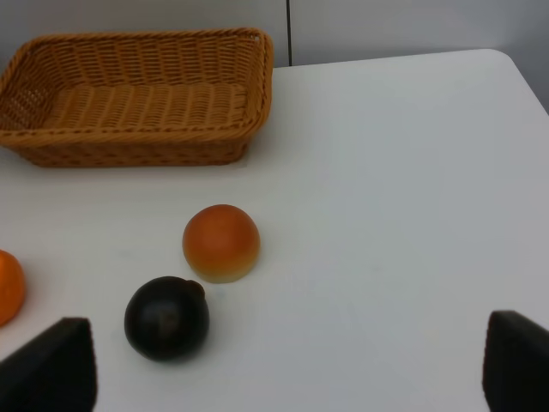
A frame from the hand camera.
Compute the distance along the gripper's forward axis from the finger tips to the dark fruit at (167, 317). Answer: approximately 8.5 inches
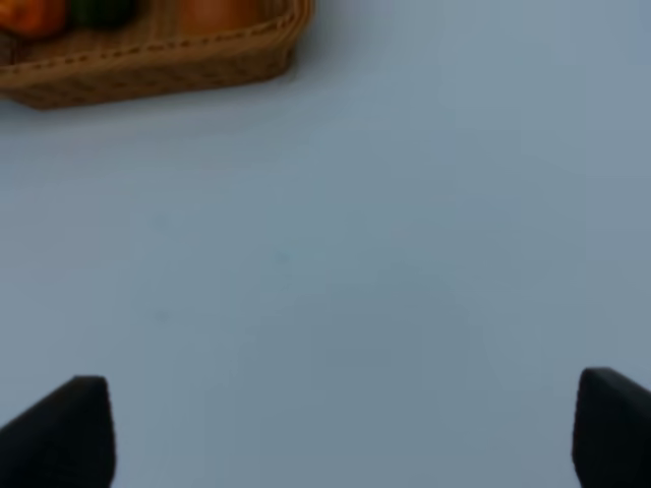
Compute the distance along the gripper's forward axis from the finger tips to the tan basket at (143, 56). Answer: approximately 14.1 inches
